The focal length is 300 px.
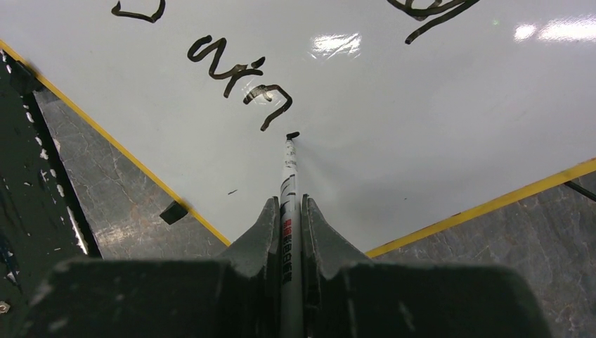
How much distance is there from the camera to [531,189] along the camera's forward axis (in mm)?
157

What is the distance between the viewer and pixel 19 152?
259 mm

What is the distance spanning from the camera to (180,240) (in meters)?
0.288

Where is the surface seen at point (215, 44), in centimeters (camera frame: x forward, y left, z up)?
(17.1, 4.6, 7.1)

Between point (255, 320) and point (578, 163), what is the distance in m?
0.171

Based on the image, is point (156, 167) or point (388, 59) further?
point (156, 167)

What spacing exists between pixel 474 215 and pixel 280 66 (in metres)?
0.140

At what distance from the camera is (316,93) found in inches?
6.56

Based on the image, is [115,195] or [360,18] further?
[115,195]

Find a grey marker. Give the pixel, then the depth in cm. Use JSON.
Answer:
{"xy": [288, 183], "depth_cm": 14.8}

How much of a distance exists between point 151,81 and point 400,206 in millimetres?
180

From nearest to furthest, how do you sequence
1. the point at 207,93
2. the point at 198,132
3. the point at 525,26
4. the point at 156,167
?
the point at 525,26
the point at 207,93
the point at 198,132
the point at 156,167

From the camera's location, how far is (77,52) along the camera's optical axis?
207 millimetres

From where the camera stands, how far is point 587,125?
0.442ft

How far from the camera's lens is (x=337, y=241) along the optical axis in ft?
0.297

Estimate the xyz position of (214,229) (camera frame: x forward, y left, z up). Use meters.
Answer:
(0.263, 0.071, -0.051)

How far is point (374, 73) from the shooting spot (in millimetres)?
151

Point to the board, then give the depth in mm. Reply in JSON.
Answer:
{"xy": [422, 120], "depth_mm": 156}

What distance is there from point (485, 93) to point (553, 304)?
383 mm
